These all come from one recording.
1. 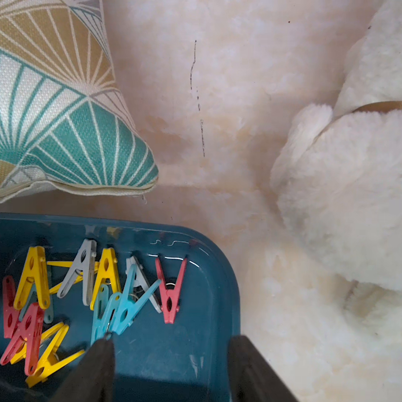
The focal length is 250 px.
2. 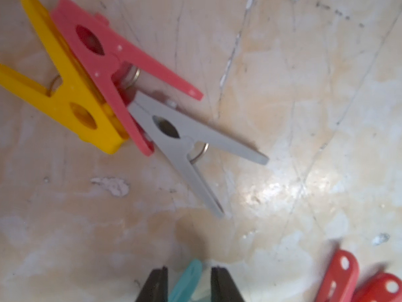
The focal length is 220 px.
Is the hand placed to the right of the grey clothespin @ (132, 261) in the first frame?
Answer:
yep
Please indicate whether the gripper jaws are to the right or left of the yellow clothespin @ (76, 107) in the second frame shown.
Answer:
right
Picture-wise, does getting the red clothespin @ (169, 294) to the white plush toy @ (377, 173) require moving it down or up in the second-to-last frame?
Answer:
up
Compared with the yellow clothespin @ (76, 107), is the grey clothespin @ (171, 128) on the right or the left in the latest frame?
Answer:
right
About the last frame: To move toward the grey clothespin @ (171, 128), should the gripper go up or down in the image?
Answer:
up
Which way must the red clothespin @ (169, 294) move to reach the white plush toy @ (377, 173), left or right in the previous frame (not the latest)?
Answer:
right
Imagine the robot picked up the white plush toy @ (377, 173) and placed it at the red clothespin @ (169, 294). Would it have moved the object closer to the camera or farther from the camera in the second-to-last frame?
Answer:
farther
